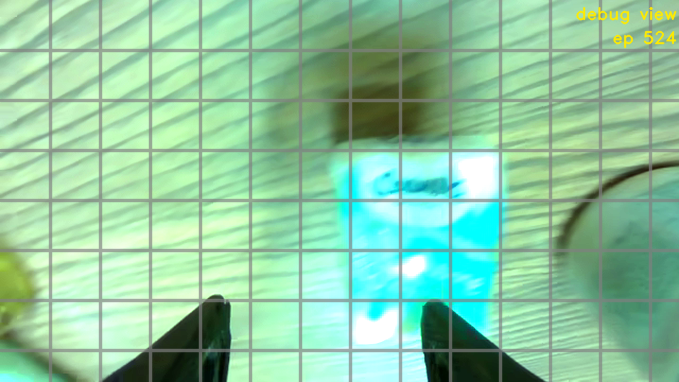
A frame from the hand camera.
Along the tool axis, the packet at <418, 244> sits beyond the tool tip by 2.0 centimetres.
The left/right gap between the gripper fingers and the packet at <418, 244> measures 2.6 centimetres to the right.
